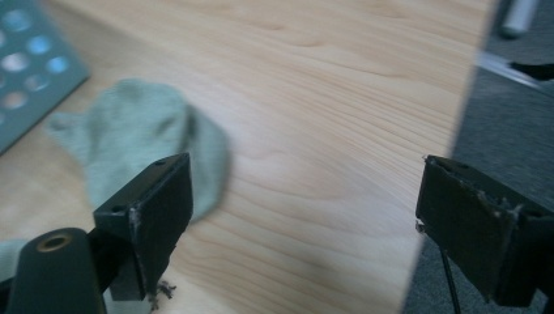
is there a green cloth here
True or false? True
